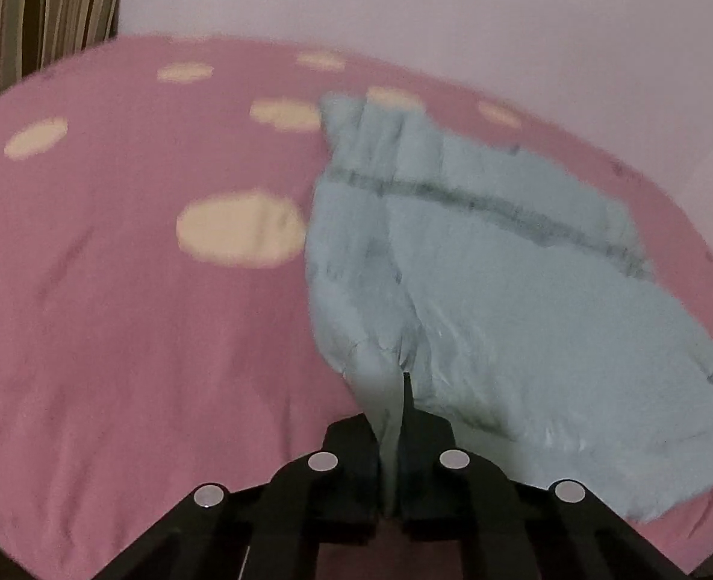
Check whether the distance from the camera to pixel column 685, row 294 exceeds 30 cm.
Yes.
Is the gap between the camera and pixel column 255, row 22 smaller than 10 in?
No.
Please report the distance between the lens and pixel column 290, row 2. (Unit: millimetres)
689 mm.
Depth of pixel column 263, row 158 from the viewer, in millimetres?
363 mm.
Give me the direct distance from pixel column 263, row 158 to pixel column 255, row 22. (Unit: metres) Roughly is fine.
0.66 m.
